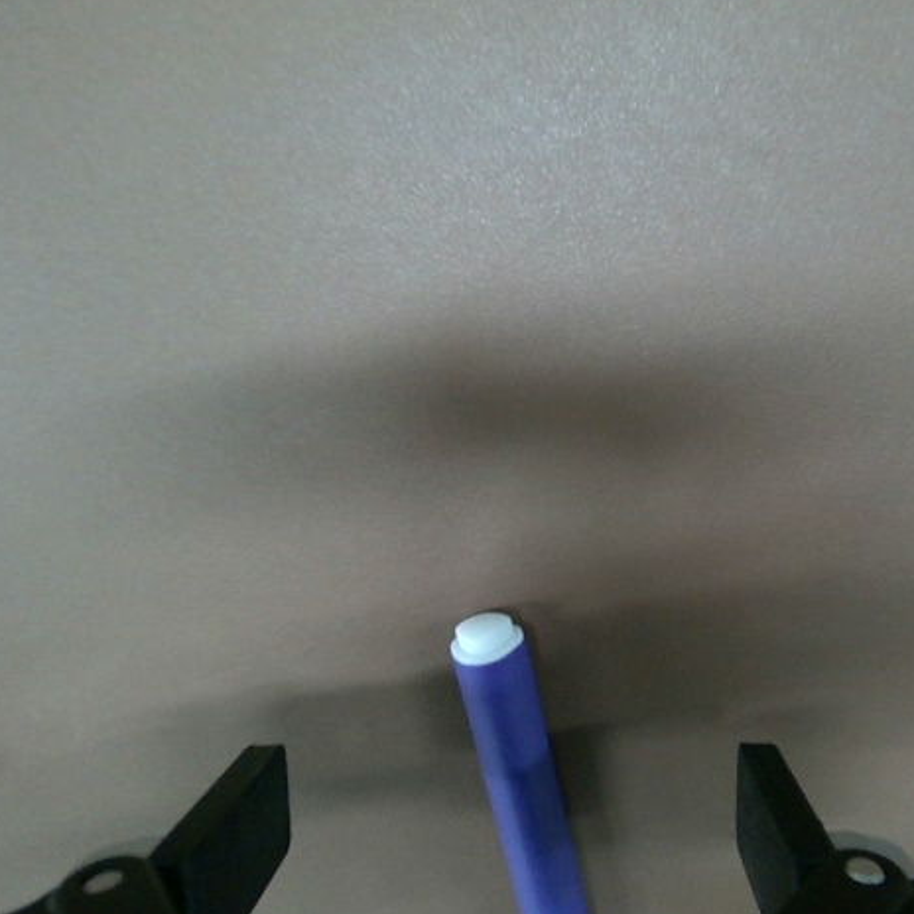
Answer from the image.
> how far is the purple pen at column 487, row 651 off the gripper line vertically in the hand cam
0.028 m up
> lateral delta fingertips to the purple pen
0.004 m left
